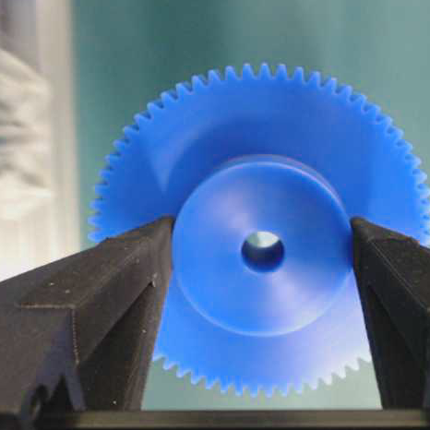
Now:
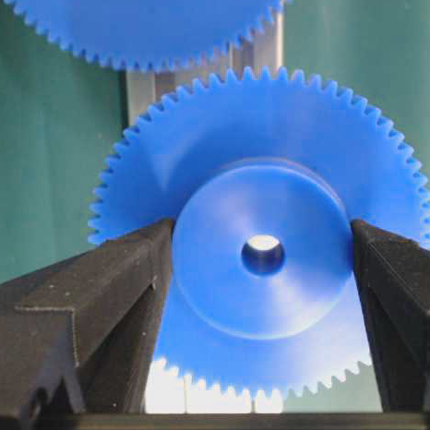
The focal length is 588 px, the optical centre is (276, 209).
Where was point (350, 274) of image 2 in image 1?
moved
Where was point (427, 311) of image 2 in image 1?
on the gripper
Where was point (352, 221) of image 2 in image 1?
moved
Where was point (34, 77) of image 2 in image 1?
out of view
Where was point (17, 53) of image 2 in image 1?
out of view
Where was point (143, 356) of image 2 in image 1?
on the gripper
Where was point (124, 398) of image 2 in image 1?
on the gripper
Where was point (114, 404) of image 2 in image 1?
on the gripper
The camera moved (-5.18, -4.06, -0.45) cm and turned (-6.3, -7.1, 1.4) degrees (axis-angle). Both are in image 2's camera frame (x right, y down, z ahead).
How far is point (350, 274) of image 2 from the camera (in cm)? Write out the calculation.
Same point in image 1: it moved, so can't triangulate
Depth ≈ 15.3 cm
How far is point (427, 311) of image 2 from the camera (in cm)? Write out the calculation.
Same point in image 1: it moves with the camera, so can't triangulate
Depth ≈ 8.8 cm
